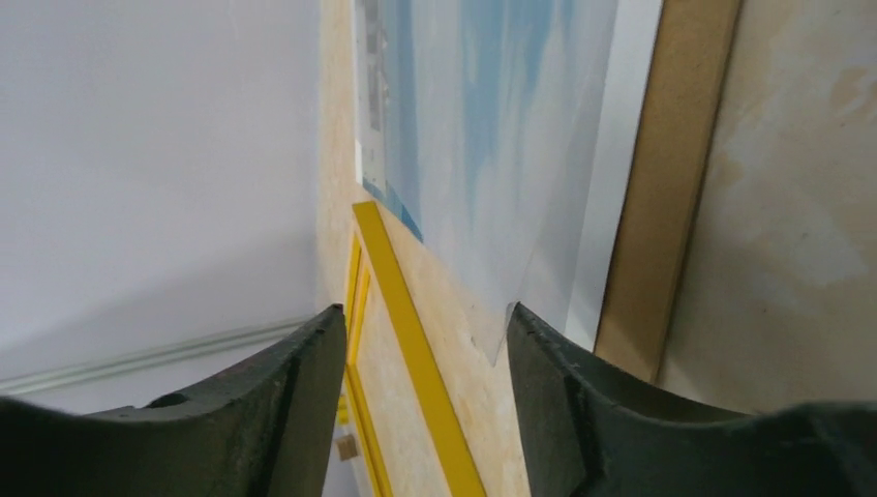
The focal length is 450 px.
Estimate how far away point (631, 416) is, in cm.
6.2
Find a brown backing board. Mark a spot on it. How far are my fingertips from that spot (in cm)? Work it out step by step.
Where the fingertips would meet: pixel (426, 313), depth: about 14.9 cm
Brown backing board: pixel (695, 28), depth: about 10.1 cm
Forward = object depth - fingertip depth = 10.1 - 14.9 = -4.8 cm
Right of the fingertips: about 6.3 cm
Down from the fingertips: about -7.1 cm
Straight-line distance = sqrt(forward^2 + right^2 + down^2) = sqrt((-4.8)^2 + 6.3^2 + (-7.1)^2) = 10.6 cm
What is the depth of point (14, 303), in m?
0.706
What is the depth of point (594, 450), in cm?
7.0
